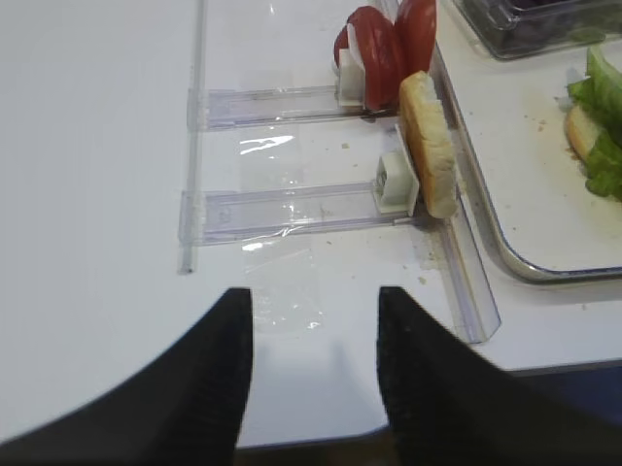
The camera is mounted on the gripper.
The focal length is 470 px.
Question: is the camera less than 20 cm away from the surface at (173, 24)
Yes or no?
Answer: No.

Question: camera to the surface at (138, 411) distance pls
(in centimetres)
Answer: 6.5 cm.

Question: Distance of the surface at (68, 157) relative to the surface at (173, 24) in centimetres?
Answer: 16.7 cm.

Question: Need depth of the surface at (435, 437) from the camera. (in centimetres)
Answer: 7.3 cm.

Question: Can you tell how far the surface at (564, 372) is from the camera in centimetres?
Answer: 27.3 cm.

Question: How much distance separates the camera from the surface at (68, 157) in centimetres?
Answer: 35.4 cm.

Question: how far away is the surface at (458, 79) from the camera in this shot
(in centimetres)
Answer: 39.5 cm.

